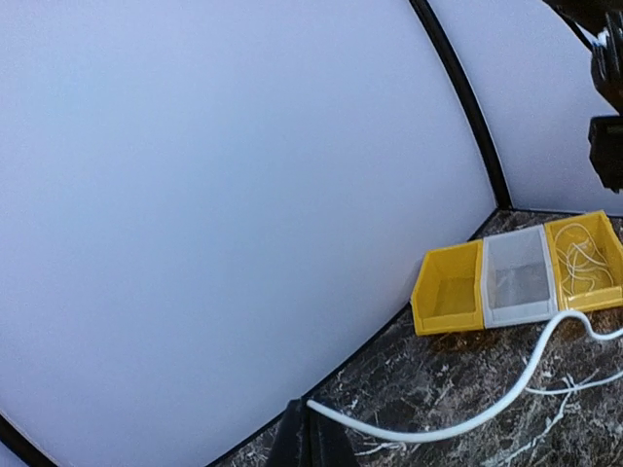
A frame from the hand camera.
(1) At what distance from the camera does the empty yellow bin at (450, 297) appear?
a) 59.1 cm
b) 89.2 cm
c) 39.2 cm
Solution: a
(2) Compute the depth of the empty grey bin at (519, 287) in camera coordinates.
a) 50.4 cm
b) 108.7 cm
Solution: a
(3) Where along the depth axis is the spot at pixel (340, 147), counting from the camera?
a) 252.6 cm
b) 121.7 cm
c) 58.6 cm
Solution: c
(4) Could you work out the distance between the empty yellow bin at (450, 297) and the empty grey bin at (519, 287)?
a) 25.0 cm
b) 13.7 cm
Solution: b
(5) What is the depth value of the spot at pixel (203, 293)?
a) 29.6 cm
b) 50.8 cm
Solution: b
(6) Determine whether the spot at pixel (331, 270) is positioned at a distance of less than 100 cm from the camera.
a) No
b) Yes
Solution: b
(7) If you stretched a string from the spot at pixel (364, 116) straight to the spot at pixel (331, 270), how long would it be?
a) 18.3 cm
b) 29.8 cm
Solution: b
